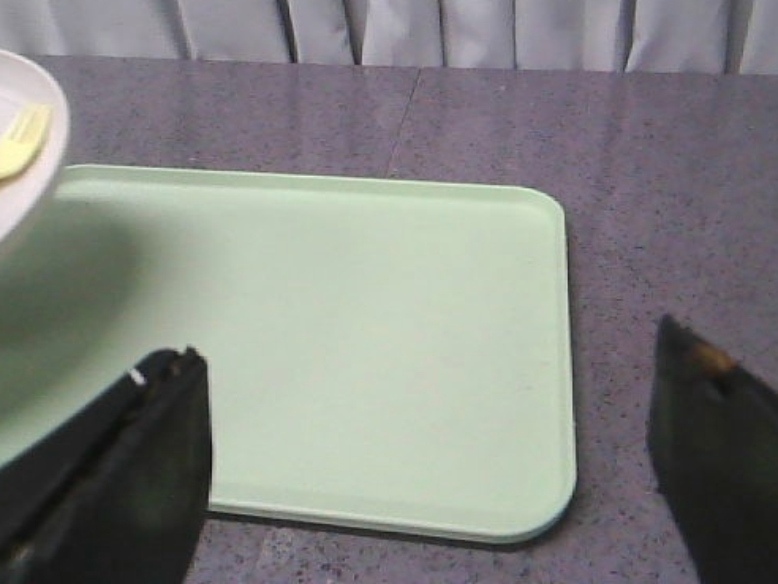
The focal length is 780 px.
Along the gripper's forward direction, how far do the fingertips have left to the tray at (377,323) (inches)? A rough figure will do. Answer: 11 inches
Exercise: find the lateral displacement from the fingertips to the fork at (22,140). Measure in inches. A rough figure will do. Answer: 9 inches left
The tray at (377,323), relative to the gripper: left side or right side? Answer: Left
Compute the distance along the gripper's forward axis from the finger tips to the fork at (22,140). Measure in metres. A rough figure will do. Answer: 0.31 metres
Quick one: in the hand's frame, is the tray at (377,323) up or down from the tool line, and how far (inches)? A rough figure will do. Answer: 6 inches down
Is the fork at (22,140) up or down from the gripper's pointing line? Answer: Down
